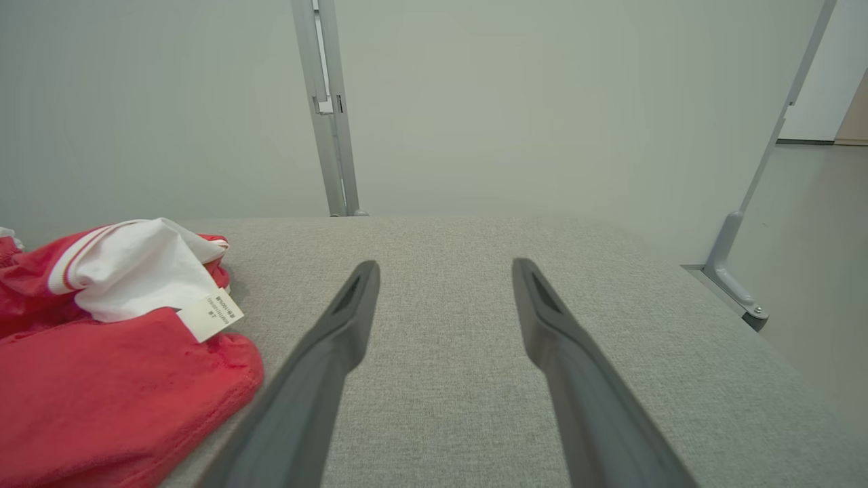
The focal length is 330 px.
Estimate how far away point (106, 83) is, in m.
0.66
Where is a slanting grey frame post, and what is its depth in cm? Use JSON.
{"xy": [715, 270], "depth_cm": 90.0}
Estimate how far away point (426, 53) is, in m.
0.66
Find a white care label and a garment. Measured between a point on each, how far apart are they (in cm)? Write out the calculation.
White care label: at (209, 316), depth ≈ 22.4 cm
Garment: at (119, 390), depth ≈ 17.9 cm
Offset in the image plane ≈ 4.2 cm
Depth offset = 22.4 − 17.9 = 4.5 cm
Straight-line distance = √(offset in the image plane² + depth offset²) = √(4.2² + 4.5²) = 6.2 cm
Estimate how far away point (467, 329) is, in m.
0.28
